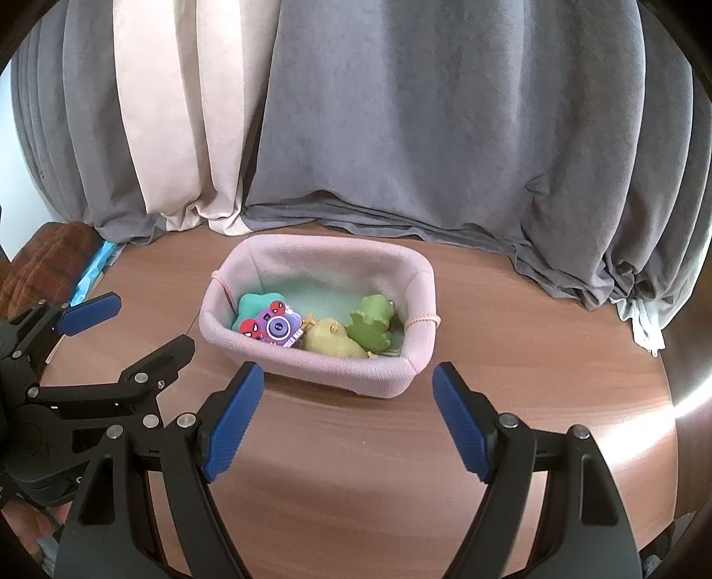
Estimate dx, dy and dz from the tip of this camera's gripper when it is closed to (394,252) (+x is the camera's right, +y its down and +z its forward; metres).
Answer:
(0.044, -0.075, 0.152)

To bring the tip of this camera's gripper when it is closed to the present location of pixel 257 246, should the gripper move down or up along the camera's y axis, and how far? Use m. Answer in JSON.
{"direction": "up", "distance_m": 0.087}

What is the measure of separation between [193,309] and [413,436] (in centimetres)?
36.6

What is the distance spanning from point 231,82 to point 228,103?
3.7 centimetres

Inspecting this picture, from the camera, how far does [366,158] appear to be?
15.09 inches

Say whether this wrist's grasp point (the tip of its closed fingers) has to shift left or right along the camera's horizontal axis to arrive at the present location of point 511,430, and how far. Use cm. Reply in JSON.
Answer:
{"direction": "right", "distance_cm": 5.0}

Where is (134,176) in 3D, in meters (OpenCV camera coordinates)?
(-0.464, -0.242, 0.408)

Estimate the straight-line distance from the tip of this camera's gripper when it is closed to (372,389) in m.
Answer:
0.143

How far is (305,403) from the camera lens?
0.988ft

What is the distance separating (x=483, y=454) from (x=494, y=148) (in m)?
0.381

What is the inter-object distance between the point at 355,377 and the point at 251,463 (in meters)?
0.168

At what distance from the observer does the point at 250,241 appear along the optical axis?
30.6 centimetres

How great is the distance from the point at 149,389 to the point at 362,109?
1.275 ft

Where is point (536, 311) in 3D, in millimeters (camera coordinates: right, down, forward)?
(295, 34, 363)

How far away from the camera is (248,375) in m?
0.103

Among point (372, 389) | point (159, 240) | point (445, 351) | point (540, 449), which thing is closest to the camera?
point (540, 449)

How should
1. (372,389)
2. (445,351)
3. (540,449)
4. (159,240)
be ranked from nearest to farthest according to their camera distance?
(540,449), (372,389), (445,351), (159,240)

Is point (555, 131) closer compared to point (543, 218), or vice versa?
point (555, 131)

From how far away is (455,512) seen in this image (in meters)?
0.204

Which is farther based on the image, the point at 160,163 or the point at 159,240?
the point at 159,240

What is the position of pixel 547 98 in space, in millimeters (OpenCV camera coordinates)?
(270, -263, 231)

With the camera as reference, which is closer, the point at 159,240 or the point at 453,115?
the point at 453,115

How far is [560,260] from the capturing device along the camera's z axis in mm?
344

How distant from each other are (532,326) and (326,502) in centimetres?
36.7

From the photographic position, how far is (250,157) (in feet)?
1.425

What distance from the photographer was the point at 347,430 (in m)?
0.277

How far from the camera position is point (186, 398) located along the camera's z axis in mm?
284
